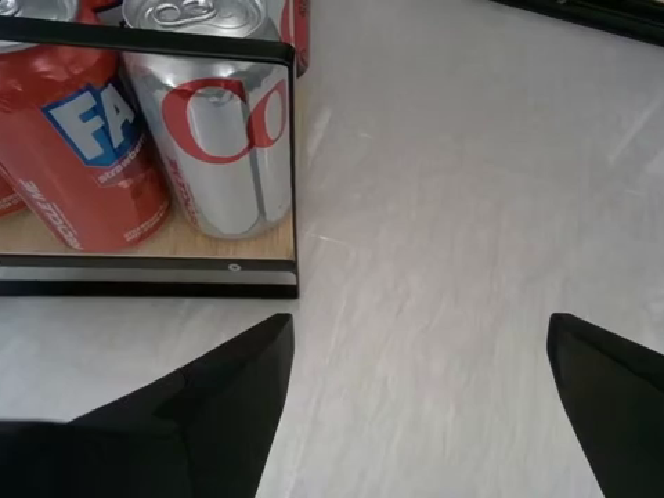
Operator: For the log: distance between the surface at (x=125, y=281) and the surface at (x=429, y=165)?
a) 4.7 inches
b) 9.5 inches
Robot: b) 9.5 inches
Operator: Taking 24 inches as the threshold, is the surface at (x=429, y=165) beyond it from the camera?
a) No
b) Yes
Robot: a) No
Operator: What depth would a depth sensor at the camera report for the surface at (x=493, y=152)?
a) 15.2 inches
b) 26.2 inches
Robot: a) 15.2 inches
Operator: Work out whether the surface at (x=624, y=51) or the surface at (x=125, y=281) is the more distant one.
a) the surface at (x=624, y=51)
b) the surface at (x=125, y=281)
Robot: a) the surface at (x=624, y=51)
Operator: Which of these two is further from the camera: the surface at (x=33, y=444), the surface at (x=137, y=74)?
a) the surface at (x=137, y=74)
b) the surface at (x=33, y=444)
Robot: a) the surface at (x=137, y=74)
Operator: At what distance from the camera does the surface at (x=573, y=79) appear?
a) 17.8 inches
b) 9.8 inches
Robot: a) 17.8 inches
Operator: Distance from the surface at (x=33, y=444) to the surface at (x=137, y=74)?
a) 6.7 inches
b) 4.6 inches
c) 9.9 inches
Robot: a) 6.7 inches
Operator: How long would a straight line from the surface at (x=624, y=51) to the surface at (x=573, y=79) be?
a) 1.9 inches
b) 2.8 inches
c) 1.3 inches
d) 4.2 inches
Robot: d) 4.2 inches
